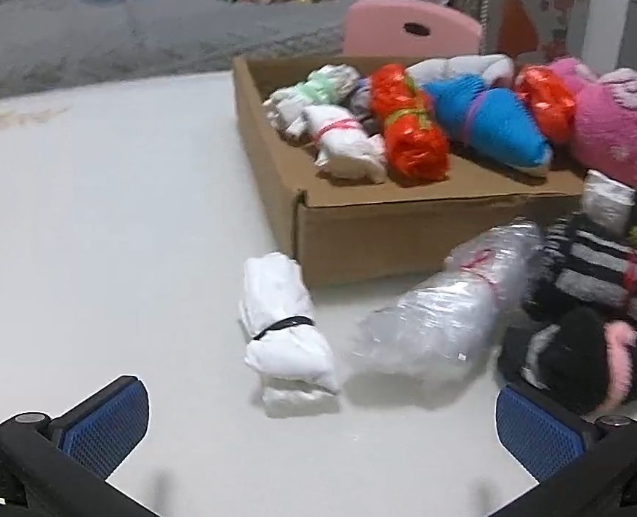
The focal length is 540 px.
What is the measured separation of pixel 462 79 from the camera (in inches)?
13.61

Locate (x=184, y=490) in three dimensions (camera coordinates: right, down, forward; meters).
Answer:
(-0.044, 0.076, 0.164)

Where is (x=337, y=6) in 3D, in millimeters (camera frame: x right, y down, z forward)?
(40, -565, 1131)

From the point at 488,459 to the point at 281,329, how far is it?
3.53 inches

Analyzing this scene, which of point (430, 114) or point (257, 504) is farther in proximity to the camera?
point (430, 114)

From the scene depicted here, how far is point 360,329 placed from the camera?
193 mm

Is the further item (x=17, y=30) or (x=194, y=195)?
(x=17, y=30)

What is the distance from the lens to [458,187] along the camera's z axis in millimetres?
320

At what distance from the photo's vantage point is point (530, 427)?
0.378 ft

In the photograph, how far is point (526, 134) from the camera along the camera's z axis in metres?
0.323

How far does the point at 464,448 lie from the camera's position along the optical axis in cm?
18.2

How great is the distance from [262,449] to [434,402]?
67 mm

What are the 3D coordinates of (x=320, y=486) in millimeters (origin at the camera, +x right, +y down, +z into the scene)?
(0, 75, 169)

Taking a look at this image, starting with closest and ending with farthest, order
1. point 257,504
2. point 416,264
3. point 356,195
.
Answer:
point 257,504, point 416,264, point 356,195

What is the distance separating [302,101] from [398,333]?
0.215 meters

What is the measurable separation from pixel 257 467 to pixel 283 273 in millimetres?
80

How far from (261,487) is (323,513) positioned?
22 mm

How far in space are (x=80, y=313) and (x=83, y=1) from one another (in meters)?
1.258

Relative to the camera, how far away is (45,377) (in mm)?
198

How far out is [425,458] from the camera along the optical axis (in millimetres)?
178

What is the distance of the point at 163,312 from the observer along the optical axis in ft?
0.767

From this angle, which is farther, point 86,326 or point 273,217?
point 273,217

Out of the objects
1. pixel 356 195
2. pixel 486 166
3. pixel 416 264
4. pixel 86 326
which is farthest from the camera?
pixel 486 166
